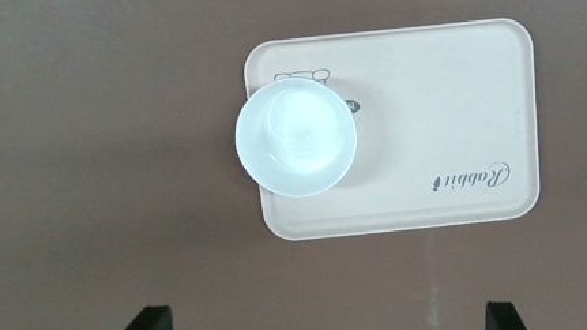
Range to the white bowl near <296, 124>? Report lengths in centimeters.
about 55.7 centimeters
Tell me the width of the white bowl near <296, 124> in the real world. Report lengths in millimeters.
about 119 millimeters
